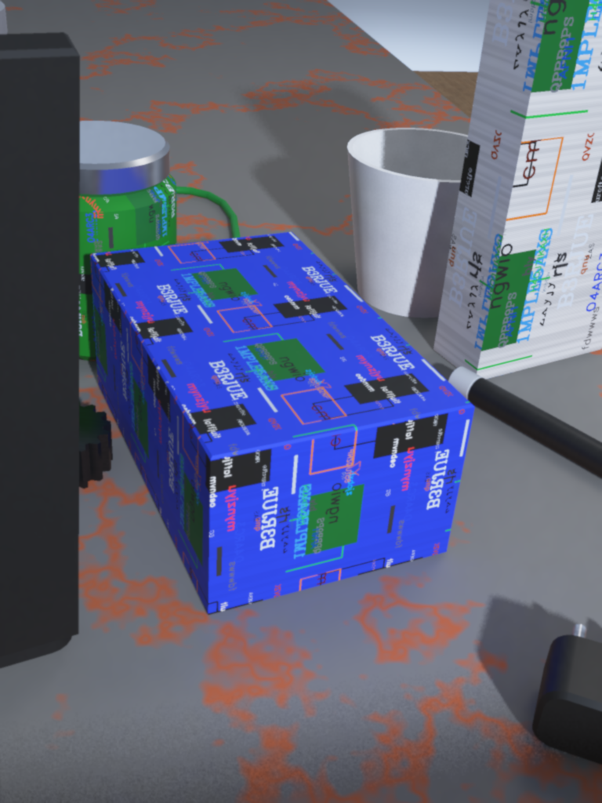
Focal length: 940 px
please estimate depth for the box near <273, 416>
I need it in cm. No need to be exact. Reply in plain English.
Depth: 31 cm.
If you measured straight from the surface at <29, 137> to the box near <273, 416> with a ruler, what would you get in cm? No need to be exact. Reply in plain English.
I get 15 cm.
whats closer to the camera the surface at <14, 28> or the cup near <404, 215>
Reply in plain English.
The cup near <404, 215> is the nearer one.
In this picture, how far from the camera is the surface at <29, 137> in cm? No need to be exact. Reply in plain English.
I'd estimate 17 cm.
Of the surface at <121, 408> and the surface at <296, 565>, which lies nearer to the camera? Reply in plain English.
The closer one is the surface at <296, 565>.
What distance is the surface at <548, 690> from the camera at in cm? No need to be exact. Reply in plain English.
27 cm from the camera.
